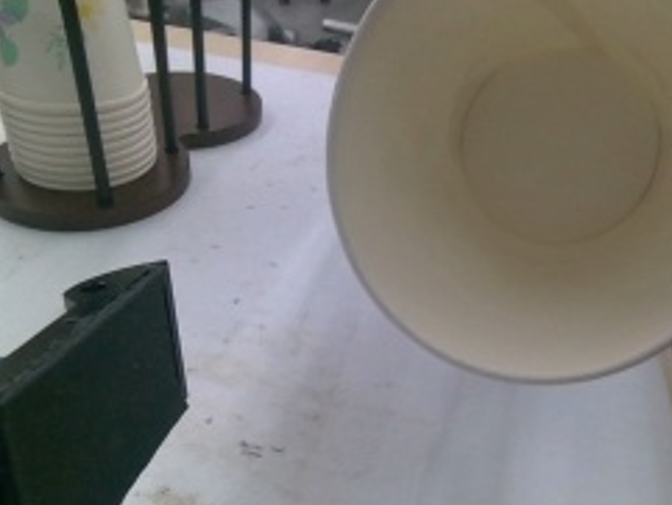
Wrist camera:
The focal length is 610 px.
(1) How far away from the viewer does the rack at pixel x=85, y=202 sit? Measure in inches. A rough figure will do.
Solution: The z-distance from the camera to the rack at pixel x=85, y=202 is 13 inches.
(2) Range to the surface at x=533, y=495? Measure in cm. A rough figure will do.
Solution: The range from the camera to the surface at x=533, y=495 is 21 centimetres.
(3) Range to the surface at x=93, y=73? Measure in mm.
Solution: The estimated depth of the surface at x=93, y=73 from the camera is 309 millimetres.
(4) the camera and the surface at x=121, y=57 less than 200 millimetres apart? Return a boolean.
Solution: False
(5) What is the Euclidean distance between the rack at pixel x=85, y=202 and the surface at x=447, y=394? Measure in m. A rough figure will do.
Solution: The rack at pixel x=85, y=202 and the surface at x=447, y=394 are 0.21 metres apart.
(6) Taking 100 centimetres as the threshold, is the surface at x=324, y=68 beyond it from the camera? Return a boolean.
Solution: False
